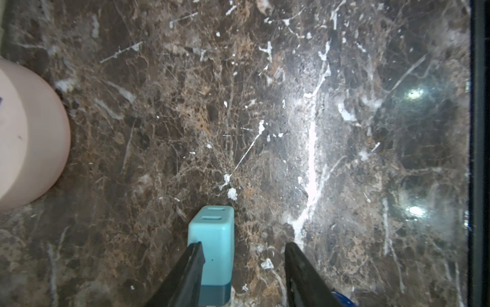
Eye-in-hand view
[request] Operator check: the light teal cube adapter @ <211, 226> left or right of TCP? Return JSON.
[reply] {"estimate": "left"}
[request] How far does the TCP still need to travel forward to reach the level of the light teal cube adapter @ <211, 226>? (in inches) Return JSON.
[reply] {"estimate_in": 0.3}
